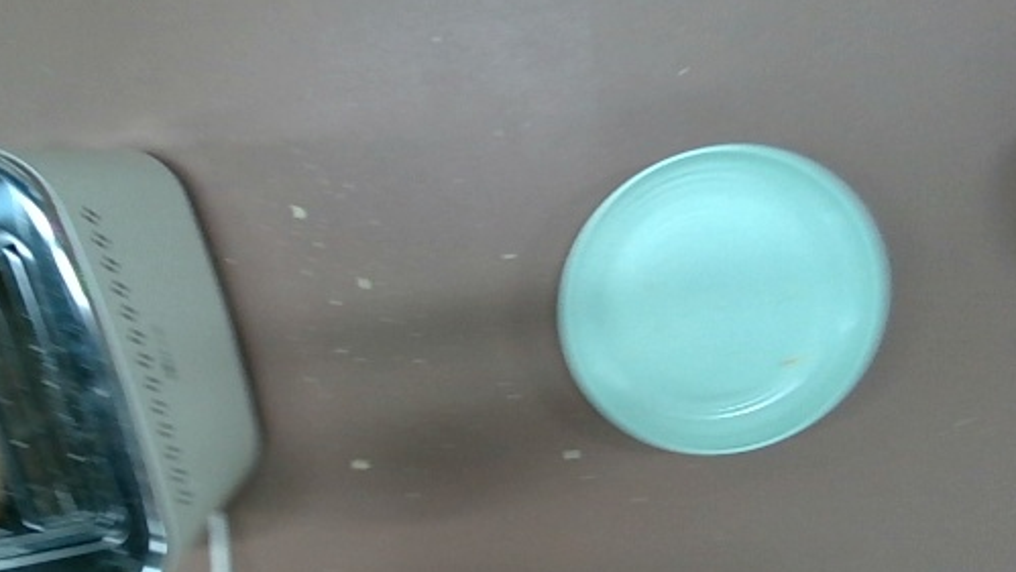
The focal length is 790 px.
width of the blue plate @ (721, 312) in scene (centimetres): 20.2
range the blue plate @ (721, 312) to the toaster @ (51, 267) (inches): 15.5
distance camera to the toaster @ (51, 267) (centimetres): 37.2
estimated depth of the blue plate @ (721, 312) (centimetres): 50.7
